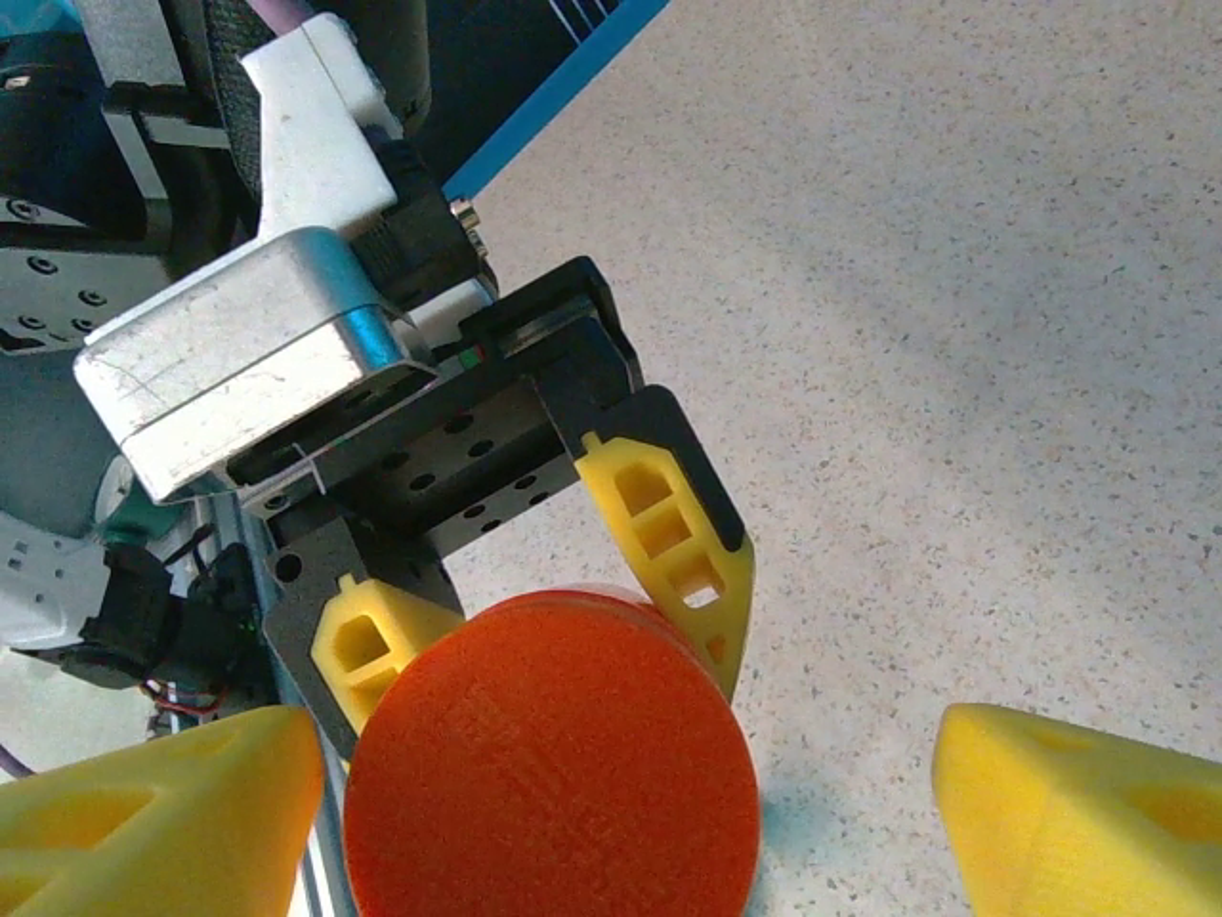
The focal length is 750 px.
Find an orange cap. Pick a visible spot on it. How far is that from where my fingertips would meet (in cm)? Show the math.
Where the fingertips would meet: pixel (624, 744), depth ≈ 9.3 cm
Orange cap: pixel (554, 765), depth ≈ 8.6 cm
Ahead = object depth − fingertip depth = 8.6 − 9.3 = -0.7 cm
Right of the fingertips ≈ -0.8 cm
Down from the fingertips ≈ 0.0 cm
Total distance = √(ahead² + right² + down²) = √((-0.7)² + (-0.8)² + 0.0²) = 1.1 cm
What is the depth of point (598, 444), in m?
0.157
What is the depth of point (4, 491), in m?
0.753
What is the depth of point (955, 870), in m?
0.303
